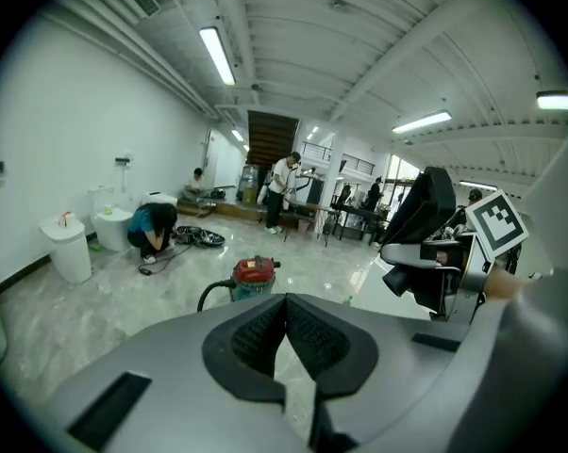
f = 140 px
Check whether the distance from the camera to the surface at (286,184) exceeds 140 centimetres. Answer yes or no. yes
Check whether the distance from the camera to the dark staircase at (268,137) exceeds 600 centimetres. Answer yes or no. no
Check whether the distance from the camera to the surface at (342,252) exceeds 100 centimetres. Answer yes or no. yes
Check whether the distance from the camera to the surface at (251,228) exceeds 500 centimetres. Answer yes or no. no
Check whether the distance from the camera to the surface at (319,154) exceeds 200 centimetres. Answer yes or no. yes
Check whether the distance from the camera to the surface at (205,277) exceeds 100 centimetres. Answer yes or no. yes
